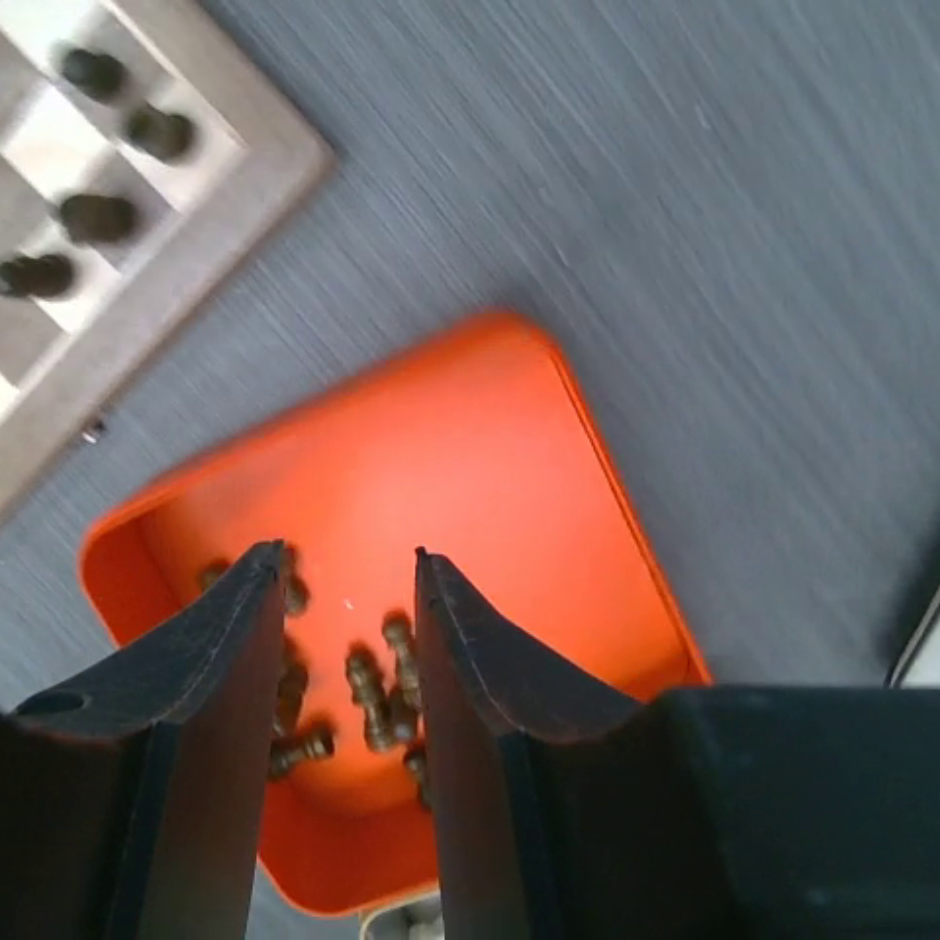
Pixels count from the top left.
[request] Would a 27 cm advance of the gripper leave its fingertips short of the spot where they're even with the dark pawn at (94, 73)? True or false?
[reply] false
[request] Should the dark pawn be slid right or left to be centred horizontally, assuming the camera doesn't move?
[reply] right
